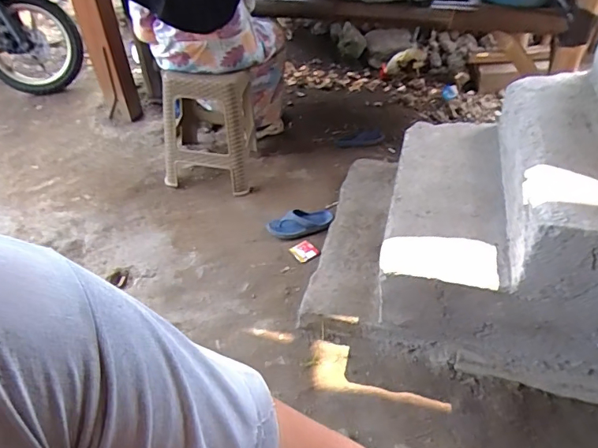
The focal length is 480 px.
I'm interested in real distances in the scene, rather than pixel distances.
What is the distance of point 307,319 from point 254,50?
3.384 feet

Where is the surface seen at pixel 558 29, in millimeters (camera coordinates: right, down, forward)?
(1114, -834, 2036)

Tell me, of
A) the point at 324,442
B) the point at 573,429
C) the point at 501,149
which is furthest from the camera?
the point at 501,149

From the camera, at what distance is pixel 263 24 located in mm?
2022

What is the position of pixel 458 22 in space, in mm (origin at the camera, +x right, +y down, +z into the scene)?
(710, -896, 2112)

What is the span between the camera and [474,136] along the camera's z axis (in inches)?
68.66

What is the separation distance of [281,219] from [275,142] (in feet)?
2.883

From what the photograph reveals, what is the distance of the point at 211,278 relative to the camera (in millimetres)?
1702

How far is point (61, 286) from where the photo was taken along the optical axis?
0.234 meters

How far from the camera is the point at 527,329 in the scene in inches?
47.86

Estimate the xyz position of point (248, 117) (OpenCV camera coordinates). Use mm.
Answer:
(-233, -497, 2210)

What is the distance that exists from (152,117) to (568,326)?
2.032 meters

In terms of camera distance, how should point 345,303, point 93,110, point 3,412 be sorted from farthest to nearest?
point 93,110 > point 345,303 > point 3,412

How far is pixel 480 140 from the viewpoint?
171.9cm

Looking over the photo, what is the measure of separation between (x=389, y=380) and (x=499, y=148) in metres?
0.901

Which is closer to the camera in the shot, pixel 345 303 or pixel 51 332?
pixel 51 332

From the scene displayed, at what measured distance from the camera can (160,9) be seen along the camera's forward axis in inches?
91.21

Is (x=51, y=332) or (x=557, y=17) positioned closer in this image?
(x=51, y=332)

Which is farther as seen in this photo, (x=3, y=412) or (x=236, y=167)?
(x=236, y=167)

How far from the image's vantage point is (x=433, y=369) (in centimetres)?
132.6

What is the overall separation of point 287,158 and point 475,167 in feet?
3.362

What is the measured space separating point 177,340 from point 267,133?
2.319 m

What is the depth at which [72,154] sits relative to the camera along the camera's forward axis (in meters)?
2.285
